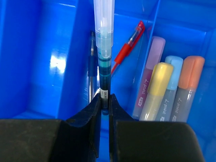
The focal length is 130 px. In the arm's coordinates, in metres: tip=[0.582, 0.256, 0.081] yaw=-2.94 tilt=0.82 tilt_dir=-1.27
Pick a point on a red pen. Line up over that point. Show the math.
Red pen: pixel (130, 45)
Going straight down, the gripper lands at: (105, 97)
Error right in the picture ≈ 0.028 m
Error up in the picture ≈ 0.065 m
Picture right, in the arm's axes = (cos(yaw), sin(yaw)) = (cos(-2.94), sin(-2.94)) = (-0.980, -0.200)
Picture up, in the arm's axes = (-sin(yaw), cos(yaw)) = (0.200, -0.980)
Move = error right · picture right + error up · picture up = 0.028 · (-0.980, -0.200) + 0.065 · (0.200, -0.980) = (-0.014, -0.069) m
New position = tip + move = (0.582, 0.256) + (-0.014, -0.069) = (0.568, 0.187) m
Distance to move = √((-0.014)² + (-0.069)²) = 0.070 m
Lined up to begin with (within 0.02 m)? 0.070 ≥ 0.02, so no
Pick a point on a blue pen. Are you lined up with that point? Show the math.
Blue pen: pixel (91, 64)
Going straight down, the gripper lands at: (105, 97)
Error right in the picture ≈ -0.028 m
Error up in the picture ≈ 0.039 m
Picture right, in the arm's axes = (cos(yaw), sin(yaw)) = (cos(-2.94), sin(-2.94)) = (-0.980, -0.200)
Picture up, in the arm's axes = (-sin(yaw), cos(yaw)) = (0.200, -0.980)
Move = error right · picture right + error up · picture up = -0.028 · (-0.980, -0.200) + 0.039 · (0.200, -0.980) = (0.035, -0.033) m
New position = tip + move = (0.582, 0.256) + (0.035, -0.033) = (0.617, 0.223) m
Distance to move = √(0.035² + (-0.033)²) = 0.048 m
Lined up (within 0.02 m)? 0.048 ≥ 0.02, so no
